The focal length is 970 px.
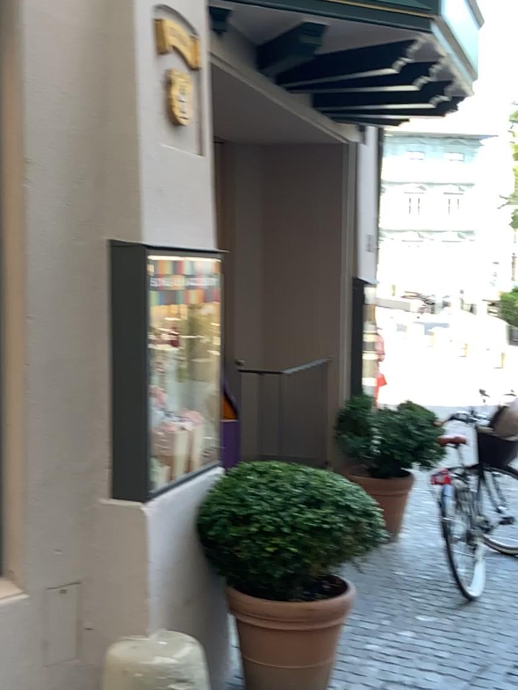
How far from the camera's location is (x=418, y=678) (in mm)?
4342

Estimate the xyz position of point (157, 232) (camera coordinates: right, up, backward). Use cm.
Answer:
(-39, 44, -379)

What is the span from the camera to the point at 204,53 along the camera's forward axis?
4212 millimetres

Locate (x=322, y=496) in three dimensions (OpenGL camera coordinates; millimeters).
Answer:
(262, -625, -4004)

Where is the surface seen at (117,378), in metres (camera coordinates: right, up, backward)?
(-0.53, -0.12, -3.65)

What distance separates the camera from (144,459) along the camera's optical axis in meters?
3.73

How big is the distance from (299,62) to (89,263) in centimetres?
196

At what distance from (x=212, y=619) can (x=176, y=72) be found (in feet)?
7.54

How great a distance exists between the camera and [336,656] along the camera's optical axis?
4559 mm

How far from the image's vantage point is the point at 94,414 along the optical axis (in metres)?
3.67

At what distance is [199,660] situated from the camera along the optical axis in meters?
3.64

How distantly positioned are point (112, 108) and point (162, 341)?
99 cm

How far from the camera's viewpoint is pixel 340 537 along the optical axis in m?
3.94

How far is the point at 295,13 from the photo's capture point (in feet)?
14.9

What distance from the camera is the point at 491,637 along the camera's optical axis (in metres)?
4.83
